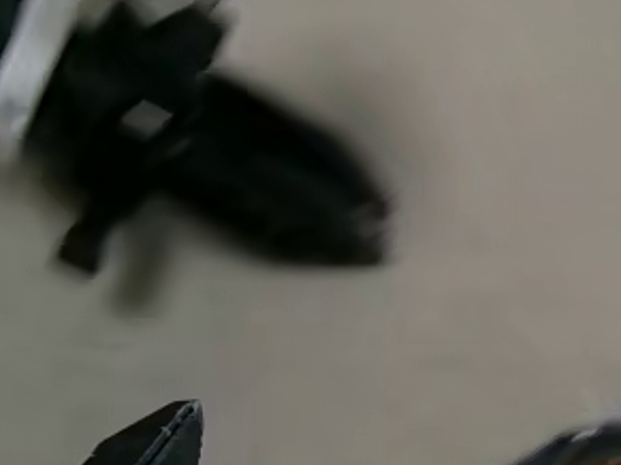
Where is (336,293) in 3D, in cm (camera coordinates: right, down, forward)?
(0.8, 1.9, 25.3)

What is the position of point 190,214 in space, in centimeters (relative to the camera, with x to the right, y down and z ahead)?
(-3.7, -0.5, 26.6)

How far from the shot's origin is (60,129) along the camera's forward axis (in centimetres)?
23.0

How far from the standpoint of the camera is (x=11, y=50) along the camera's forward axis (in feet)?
0.684

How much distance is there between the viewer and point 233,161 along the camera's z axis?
0.239 m

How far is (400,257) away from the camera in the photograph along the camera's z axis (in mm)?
266

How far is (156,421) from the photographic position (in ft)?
0.313

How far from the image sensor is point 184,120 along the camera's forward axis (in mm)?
231

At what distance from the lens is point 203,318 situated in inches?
9.41

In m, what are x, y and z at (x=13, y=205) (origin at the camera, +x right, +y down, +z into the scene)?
(-0.089, -0.008, 0.262)

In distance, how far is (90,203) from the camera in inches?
9.43

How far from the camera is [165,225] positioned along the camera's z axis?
10.32 inches
